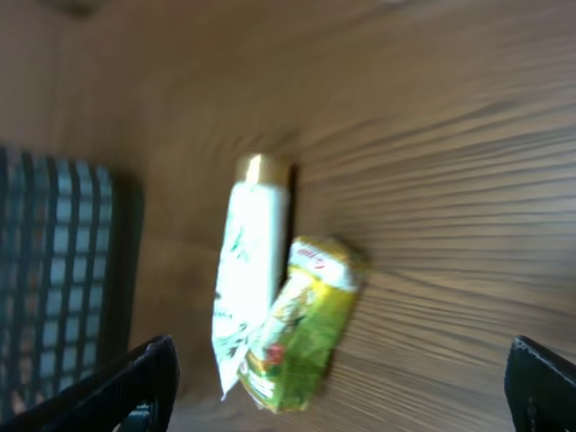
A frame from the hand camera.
Work out how far the gripper fingertips are from the green packet at <283, 366>. (in centimeters) Roughly is fine.
Answer: ~21 centimeters
Which side of the fingers is the white plastic tube at <251, 265> on, and how far over? (in centimeters) Roughly is fine.
Answer: left by 8 centimeters
